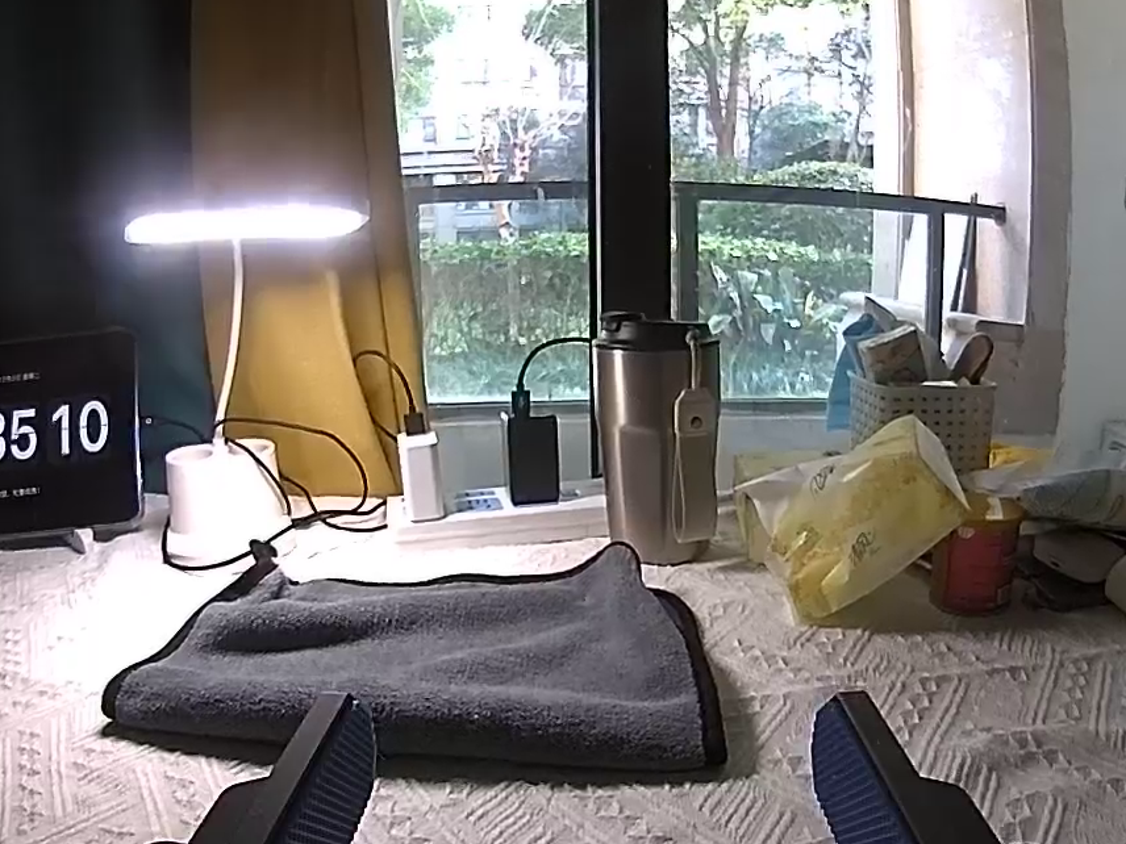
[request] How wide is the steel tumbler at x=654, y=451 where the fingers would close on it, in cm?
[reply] The steel tumbler at x=654, y=451: about 8.0 centimetres.
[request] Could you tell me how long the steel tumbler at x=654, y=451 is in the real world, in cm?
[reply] Best guess, 16.6 centimetres.
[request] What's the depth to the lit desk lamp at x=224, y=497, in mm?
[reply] About 582 millimetres from the camera.
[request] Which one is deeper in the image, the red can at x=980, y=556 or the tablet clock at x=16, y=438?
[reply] The tablet clock is deeper.
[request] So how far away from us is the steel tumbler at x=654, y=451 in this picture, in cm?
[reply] Roughly 53.3 centimetres from the viewpoint.
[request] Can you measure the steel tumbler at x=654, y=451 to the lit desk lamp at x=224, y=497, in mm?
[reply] Somewhere around 330 millimetres.
